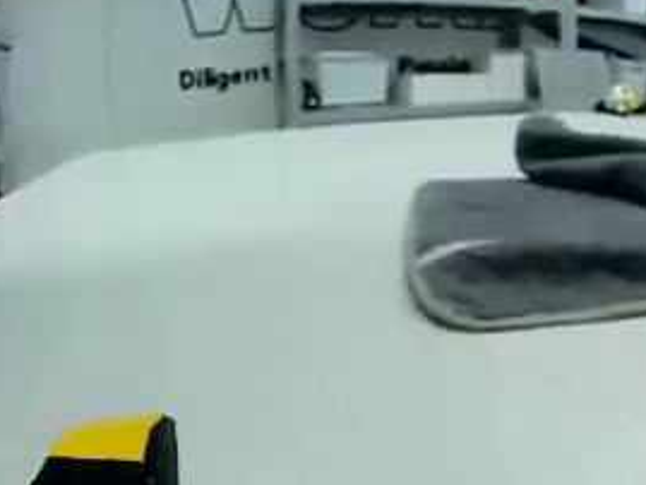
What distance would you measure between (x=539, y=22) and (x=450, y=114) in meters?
1.107

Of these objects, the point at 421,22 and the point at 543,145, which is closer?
the point at 543,145

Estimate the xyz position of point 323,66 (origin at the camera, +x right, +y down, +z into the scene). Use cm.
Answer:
(-2.5, -87.3, 245.2)

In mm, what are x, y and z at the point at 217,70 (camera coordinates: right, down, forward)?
(-633, -939, 2740)

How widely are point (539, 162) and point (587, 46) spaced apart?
3.337 metres

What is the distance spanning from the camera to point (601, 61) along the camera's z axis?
89.03 inches

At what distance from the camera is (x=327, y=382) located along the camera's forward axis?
20.5cm

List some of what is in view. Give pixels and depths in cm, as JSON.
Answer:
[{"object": "table", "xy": [229, 370], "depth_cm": 22.1}]

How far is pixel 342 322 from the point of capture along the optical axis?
0.839 ft

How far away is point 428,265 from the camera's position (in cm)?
28.1

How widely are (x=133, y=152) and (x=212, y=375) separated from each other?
0.947 meters

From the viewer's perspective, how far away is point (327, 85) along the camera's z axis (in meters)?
2.495

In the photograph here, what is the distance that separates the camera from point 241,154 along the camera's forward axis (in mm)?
872

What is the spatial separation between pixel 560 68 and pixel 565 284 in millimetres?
2389

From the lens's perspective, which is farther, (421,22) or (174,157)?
(421,22)

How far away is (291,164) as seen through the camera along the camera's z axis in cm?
73.8

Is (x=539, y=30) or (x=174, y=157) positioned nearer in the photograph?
(x=174, y=157)

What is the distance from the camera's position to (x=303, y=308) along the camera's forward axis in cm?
27.5
